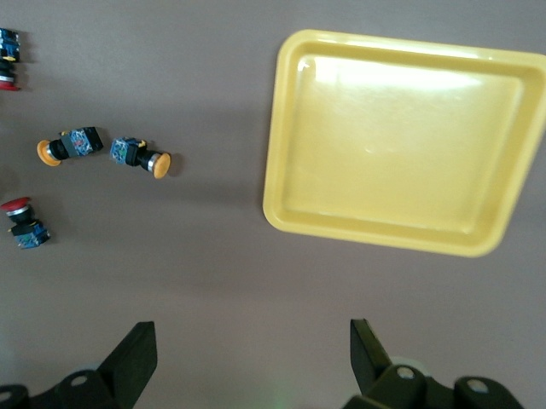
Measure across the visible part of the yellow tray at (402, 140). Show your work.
Actual size ≈ 26.4 cm
Edges: (394, 246), (416, 42)
Apparent size = √((416 − 394)² + (246 − 42)²) = 205 px
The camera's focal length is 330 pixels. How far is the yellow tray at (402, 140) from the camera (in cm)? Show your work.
Distance = focal length × actual size / apparent size = 330 × 26.4 / 205 = 42.5 cm
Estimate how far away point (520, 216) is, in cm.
46.2
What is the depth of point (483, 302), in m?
0.513
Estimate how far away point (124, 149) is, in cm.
45.7
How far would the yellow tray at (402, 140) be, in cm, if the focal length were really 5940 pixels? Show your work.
Distance = focal length × actual size / apparent size = 5940 × 26.4 / 205 = 765.0 cm
